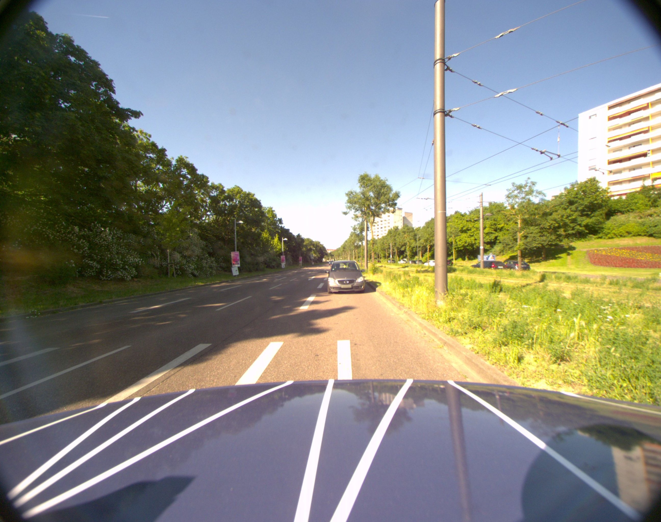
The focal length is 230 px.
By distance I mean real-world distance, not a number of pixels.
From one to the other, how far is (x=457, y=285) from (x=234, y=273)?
21606 mm

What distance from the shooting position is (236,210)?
1061 inches

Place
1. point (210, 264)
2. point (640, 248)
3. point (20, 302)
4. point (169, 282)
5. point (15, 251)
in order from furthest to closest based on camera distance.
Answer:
1. point (640, 248)
2. point (210, 264)
3. point (169, 282)
4. point (15, 251)
5. point (20, 302)

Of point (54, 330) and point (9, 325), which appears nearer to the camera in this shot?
point (54, 330)

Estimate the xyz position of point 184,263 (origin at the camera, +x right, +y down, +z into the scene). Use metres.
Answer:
(-13.86, 0.04, 21.79)

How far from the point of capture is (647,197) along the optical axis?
3651 cm

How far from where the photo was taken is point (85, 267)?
13.4 metres

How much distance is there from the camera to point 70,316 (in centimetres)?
839

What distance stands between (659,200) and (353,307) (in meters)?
57.7

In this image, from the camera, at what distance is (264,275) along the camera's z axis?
3088cm

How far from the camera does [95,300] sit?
10.9 metres

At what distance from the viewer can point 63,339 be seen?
5.65 meters

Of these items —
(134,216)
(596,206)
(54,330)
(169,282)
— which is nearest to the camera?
(54,330)

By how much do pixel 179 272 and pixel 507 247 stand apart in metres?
44.4

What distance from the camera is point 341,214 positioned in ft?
68.3

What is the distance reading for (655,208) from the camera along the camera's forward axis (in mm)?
33092

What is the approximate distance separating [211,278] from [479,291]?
2189 cm

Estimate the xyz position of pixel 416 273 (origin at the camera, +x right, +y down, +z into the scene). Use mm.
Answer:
(8346, 976, 22757)

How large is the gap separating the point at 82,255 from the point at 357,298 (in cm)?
1605

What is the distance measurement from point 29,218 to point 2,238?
2.00 meters

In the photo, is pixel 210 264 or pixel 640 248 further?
pixel 640 248

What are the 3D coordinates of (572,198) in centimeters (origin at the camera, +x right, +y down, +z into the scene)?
(3659, -988, 3534)

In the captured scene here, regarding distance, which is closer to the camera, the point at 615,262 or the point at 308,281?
the point at 308,281
